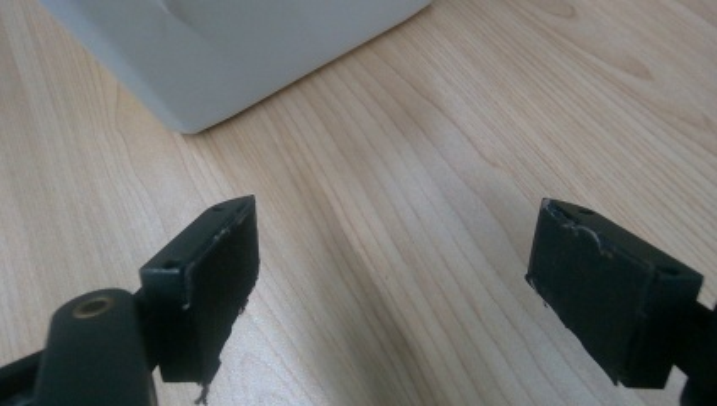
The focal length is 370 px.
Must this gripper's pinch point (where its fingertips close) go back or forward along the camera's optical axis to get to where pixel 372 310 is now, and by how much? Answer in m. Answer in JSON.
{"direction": "forward", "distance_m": 0.031}

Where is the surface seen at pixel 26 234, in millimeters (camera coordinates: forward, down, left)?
(161, 14, 146)

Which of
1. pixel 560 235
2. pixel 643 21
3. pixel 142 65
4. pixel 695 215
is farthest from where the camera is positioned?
pixel 643 21

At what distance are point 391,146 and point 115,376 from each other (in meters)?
0.14

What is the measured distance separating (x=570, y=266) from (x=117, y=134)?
19.7 cm

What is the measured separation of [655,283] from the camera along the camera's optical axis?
0.06m

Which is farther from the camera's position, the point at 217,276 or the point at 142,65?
the point at 142,65

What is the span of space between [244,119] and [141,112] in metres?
0.05

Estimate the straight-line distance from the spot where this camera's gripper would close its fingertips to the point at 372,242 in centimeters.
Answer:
4.2

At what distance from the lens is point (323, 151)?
170 millimetres

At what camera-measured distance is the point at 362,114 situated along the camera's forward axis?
17.7 cm

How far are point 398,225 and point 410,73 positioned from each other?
0.08 meters

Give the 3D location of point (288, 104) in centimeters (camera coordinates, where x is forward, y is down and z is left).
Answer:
(18.1, -4.9, 3.4)

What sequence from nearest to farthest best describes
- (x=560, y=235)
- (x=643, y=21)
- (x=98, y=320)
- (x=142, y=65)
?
(x=98, y=320), (x=560, y=235), (x=142, y=65), (x=643, y=21)

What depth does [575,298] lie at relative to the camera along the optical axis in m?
0.08

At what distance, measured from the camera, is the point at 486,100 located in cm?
17.8

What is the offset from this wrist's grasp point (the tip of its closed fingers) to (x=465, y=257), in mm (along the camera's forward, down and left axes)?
(37, 16, -35)

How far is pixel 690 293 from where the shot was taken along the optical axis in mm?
63

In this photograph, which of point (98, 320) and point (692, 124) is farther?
point (692, 124)

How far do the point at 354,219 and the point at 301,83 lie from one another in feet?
0.25

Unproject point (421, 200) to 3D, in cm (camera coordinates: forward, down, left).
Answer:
(15.9, -0.1, -2.8)

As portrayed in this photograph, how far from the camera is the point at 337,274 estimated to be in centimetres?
14.9

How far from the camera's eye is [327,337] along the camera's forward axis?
0.460 ft

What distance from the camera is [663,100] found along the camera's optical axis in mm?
174

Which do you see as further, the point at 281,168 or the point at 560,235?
the point at 281,168

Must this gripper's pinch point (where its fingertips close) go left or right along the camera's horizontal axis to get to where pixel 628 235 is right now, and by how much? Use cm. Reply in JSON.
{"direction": "right", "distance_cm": 4.6}

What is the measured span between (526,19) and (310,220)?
15.8 cm
